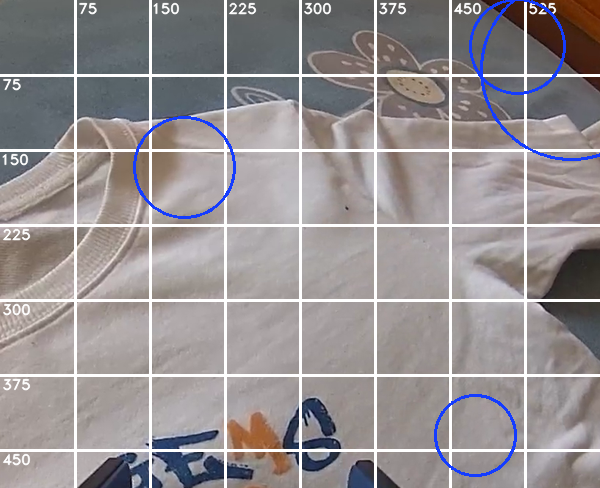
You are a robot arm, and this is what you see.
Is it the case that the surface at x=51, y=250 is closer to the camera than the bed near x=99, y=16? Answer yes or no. Yes.
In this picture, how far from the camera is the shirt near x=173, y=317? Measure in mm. Approx. 201 millimetres.
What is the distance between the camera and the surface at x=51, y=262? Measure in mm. Approx. 202 millimetres.
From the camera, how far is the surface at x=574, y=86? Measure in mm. Approx. 525 millimetres.
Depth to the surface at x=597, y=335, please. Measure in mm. Approx. 275 millimetres.
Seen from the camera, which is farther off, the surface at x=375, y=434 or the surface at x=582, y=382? The surface at x=582, y=382.
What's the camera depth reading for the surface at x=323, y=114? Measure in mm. Approx. 319 millimetres.
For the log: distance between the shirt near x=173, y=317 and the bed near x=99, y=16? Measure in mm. Approx. 257 millimetres.
